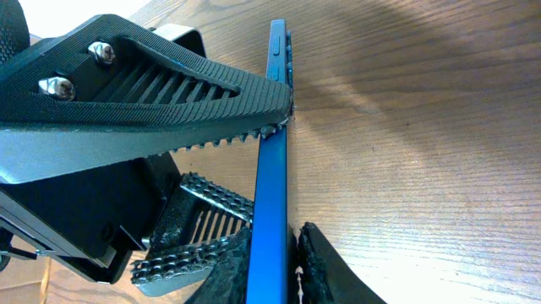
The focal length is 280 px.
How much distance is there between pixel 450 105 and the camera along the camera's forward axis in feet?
0.777

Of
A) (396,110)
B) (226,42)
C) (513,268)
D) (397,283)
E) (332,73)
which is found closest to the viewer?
(513,268)

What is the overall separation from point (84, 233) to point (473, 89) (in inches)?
11.26

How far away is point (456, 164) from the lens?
0.228 m

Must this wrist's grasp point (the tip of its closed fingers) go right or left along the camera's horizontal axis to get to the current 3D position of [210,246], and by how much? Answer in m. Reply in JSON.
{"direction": "left", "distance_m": 0.027}

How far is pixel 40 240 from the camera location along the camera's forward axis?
0.307 ft

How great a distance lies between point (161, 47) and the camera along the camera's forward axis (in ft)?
0.291

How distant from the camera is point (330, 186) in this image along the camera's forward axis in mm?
287

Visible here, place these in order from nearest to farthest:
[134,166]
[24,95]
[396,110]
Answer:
[24,95] → [134,166] → [396,110]

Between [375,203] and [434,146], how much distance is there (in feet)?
0.235

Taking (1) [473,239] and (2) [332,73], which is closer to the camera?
(1) [473,239]

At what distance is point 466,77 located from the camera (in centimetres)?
23.4

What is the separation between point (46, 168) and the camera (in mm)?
67

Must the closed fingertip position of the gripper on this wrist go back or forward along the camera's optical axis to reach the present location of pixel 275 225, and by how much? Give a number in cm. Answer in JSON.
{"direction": "back", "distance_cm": 2.6}

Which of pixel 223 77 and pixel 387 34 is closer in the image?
pixel 223 77

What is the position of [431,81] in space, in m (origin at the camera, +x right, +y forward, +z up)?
(0.150, 0.249, 0.063)

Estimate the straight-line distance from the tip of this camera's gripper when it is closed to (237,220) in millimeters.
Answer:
57

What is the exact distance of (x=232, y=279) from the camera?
0.065 m

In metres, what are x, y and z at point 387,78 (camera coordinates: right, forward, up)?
(0.119, 0.272, 0.071)

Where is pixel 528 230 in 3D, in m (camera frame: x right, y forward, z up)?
(0.189, 0.197, -0.058)

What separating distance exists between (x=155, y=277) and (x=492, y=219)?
239 mm

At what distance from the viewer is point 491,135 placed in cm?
21.8

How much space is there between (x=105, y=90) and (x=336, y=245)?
25.0cm

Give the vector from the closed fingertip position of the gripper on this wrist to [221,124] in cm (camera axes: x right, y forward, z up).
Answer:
(-1.2, -2.3, 4.2)

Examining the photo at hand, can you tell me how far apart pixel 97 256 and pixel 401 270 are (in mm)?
234

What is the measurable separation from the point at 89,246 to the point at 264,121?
85 millimetres

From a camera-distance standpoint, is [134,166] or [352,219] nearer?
[134,166]
